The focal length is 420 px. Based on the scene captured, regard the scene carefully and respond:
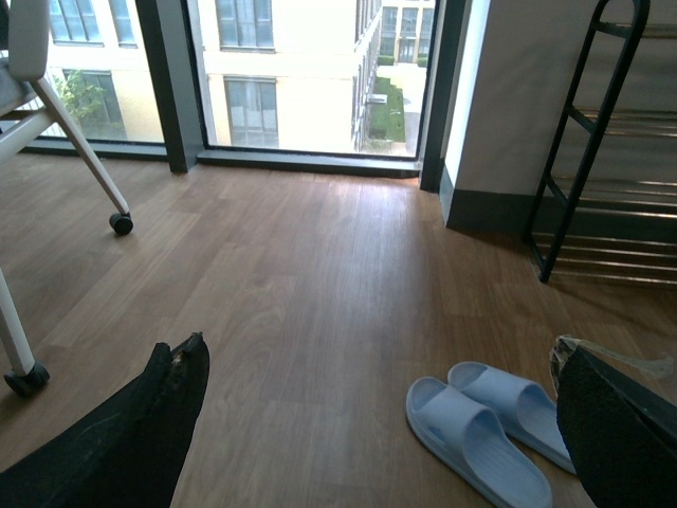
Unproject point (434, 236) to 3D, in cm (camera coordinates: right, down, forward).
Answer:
(24.7, -6.0, 108.7)

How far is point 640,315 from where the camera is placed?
0.831m

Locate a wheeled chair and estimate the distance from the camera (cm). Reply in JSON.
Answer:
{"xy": [79, 143], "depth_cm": 92.1}

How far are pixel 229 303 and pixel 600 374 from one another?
83.0cm

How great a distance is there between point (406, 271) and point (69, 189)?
1108mm

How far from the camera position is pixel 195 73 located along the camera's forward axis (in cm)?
146.2

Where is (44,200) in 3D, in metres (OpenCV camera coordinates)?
(-0.895, -0.182, 1.276)

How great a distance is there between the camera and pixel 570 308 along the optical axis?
0.850 meters

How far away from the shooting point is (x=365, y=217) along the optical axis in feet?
3.818

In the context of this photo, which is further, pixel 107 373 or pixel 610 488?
pixel 107 373

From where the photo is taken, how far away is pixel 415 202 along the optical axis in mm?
1241

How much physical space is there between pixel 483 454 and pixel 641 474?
0.566 m

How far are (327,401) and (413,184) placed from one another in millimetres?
862

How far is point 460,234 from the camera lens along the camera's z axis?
1.096 m

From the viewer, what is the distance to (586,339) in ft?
2.561

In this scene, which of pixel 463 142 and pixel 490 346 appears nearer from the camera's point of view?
pixel 490 346

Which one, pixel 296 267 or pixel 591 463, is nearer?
pixel 591 463

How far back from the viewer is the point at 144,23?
123.4cm
